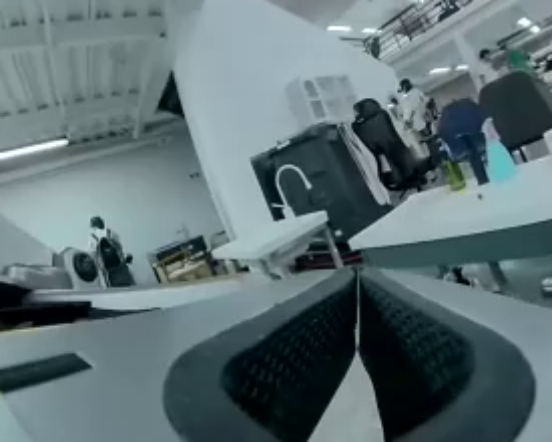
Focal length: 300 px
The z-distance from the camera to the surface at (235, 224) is 233.5 cm.
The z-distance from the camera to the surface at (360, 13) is 712.4 cm.
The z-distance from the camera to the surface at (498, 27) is 433.3 cm.
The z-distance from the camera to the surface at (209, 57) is 223.7 cm.
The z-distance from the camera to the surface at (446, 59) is 575.0 cm.
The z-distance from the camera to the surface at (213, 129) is 228.2 cm.
